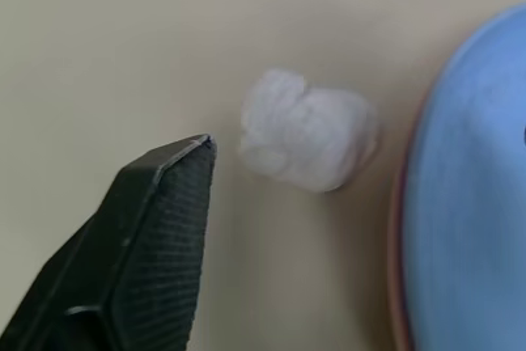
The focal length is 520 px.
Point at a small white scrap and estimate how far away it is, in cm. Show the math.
Location: (308, 136)
Endpoints: (242, 112), (371, 155)
Span in the image = sqrt((371 - 242)^2 + (155 - 112)^2) = 136 px
True span ≈ 4.0 cm
Distance from the camera = focal length * true span / span in the image = 520 * 4.0 / 136 = 15.3 cm
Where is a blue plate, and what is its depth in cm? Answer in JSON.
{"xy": [459, 271], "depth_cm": 13.0}
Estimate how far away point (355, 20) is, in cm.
18.4
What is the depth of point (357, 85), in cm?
16.9
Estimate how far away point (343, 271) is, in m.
0.139
